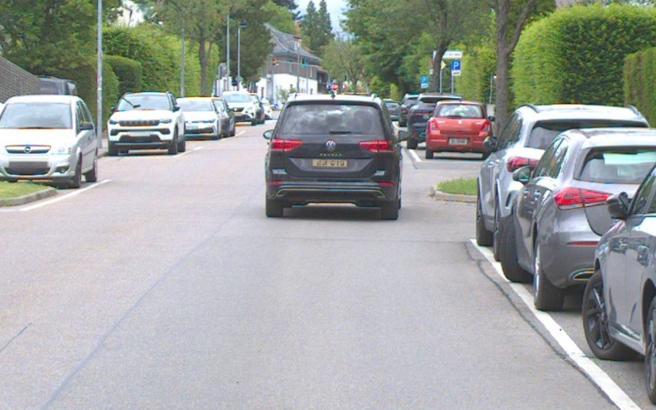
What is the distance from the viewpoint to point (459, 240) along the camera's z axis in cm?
2831

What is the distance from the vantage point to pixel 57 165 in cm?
4294

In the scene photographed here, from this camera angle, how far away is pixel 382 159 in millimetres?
32079

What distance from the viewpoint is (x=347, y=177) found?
1259 inches

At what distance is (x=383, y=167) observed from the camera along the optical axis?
105 ft

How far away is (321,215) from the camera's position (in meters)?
32.3

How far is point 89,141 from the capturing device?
43234 mm
